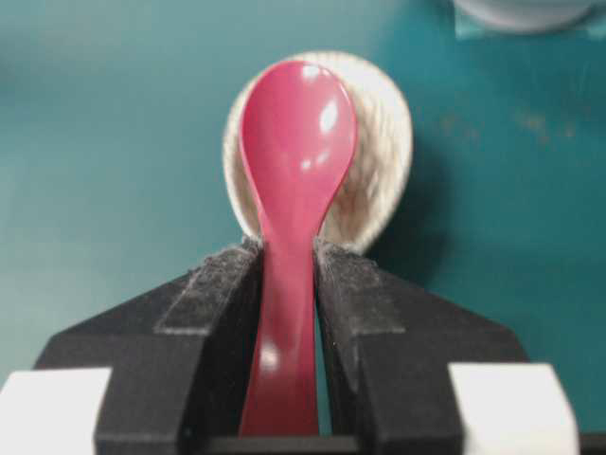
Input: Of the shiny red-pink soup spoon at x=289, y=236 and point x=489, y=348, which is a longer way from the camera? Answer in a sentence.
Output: The shiny red-pink soup spoon at x=289, y=236 lies farther out.
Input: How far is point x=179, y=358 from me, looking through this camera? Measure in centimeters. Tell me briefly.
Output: About 8.4 centimeters.
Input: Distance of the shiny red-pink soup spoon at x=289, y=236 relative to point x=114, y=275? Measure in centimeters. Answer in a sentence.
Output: I'd say 9.2 centimeters.
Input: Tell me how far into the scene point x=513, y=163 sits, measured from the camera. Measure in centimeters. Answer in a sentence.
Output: Its depth is about 23.0 centimeters.
